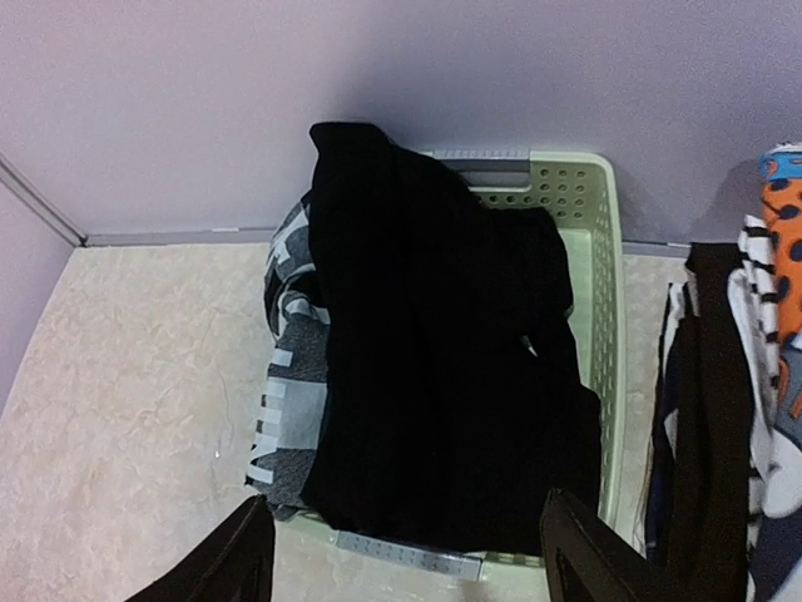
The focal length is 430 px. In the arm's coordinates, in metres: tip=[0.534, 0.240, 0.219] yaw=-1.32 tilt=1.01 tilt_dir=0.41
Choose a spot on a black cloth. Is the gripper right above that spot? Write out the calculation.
Black cloth: at (453, 429)
Where the gripper would land: (472, 527)
Offset right in the picture ≈ -0.010 m
Offset up in the picture ≈ 0.062 m
Picture right, in the arm's axes = (cos(yaw), sin(yaw)) = (cos(-1.32), sin(-1.32)) = (0.248, -0.969)
Picture up, in the arm's axes = (-sin(yaw), cos(yaw)) = (0.969, 0.248)
Move = offset right * picture right + offset up * picture up = -0.010 * (0.248, -0.969) + 0.062 * (0.969, 0.248) = (0.058, 0.025) m
Goal = tip + move = (0.534, 0.240) + (0.058, 0.025) = (0.592, 0.265) m
Distance to move = sqrt(0.058^2 + 0.025^2) = 0.063 m
Lined up (within 0.02 m)? 0.063 >= 0.02, so no
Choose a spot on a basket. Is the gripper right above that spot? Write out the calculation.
Basket: at (572, 184)
Where the gripper would land: (472, 527)
Offset right in the picture ≈ 0.104 m
Offset up in the picture ≈ 0.236 m
Picture right, in the arm's axes = (cos(yaw), sin(yaw)) = (cos(-1.32), sin(-1.32)) = (0.248, -0.969)
Picture up, in the arm's axes = (-sin(yaw), cos(yaw)) = (0.969, 0.248)
Move = offset right * picture right + offset up * picture up = 0.104 * (0.248, -0.969) + 0.236 * (0.969, 0.248) = (0.254, -0.042) m
Goal = tip + move = (0.534, 0.240) + (0.254, -0.042) = (0.788, 0.198) m
Distance to move = sqrt(0.254^2 + (-0.042)^2) = 0.257 m
Lined up (within 0.02 m)? 0.257 >= 0.02, so no
